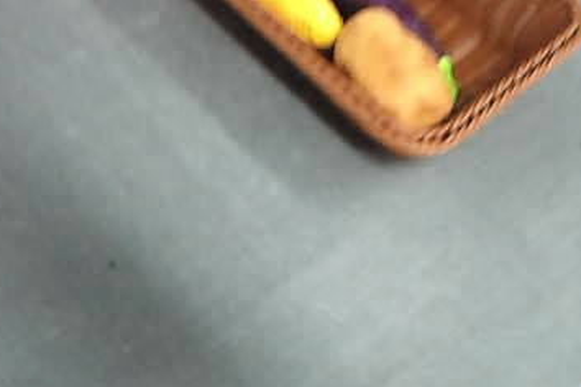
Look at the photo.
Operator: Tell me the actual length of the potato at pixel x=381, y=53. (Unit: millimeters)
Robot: Roughly 93 millimeters at its longest.
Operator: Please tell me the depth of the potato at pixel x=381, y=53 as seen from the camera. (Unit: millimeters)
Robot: It's about 488 millimeters away.
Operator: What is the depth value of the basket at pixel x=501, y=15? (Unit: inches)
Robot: Depth: 21.7 inches.
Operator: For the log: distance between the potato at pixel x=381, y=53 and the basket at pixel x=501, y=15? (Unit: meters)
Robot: It's about 0.119 meters.
